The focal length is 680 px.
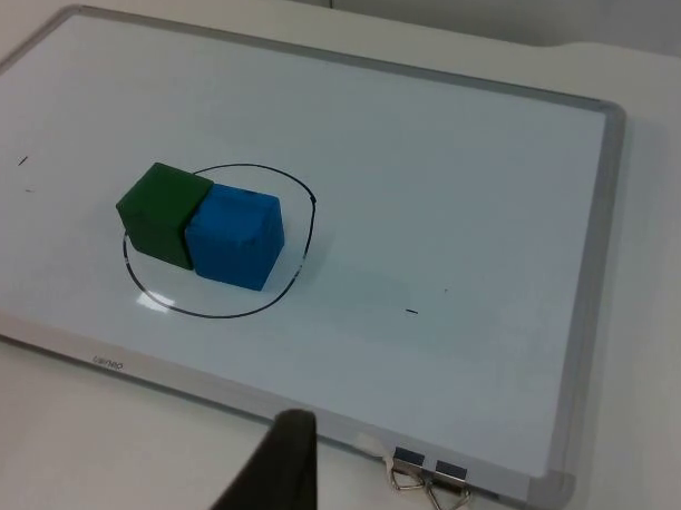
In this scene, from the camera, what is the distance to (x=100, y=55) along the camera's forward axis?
2.281 ft

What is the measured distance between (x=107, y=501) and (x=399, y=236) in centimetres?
27.1

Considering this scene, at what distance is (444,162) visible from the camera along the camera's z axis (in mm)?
579

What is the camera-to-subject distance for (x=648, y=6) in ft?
2.226

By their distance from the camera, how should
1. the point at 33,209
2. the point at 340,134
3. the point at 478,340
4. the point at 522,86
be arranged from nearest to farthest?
the point at 478,340 < the point at 33,209 < the point at 340,134 < the point at 522,86

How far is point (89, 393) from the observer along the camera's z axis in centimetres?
43.8

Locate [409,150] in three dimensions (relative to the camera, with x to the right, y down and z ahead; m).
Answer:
(0.060, -0.090, 0.588)

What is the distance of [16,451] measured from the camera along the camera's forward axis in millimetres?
412

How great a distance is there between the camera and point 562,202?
1.782 feet

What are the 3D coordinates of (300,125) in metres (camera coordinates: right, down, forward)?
(-0.036, -0.117, 0.615)

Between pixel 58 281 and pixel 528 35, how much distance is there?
0.541 m

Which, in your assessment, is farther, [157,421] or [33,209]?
[33,209]

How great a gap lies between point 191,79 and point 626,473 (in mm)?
507

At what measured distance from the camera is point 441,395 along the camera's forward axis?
0.428 m

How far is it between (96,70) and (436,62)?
33.5 cm

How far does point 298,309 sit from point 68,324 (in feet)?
0.517

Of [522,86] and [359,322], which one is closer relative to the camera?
[359,322]

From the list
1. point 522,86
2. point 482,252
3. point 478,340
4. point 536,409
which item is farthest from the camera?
point 522,86

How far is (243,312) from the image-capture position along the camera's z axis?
0.475m

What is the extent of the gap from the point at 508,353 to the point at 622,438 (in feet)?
0.275

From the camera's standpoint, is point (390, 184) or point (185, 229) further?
point (390, 184)

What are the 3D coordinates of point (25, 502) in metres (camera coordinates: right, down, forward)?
(-0.181, 0.143, 0.391)

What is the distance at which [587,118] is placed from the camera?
2.016 feet
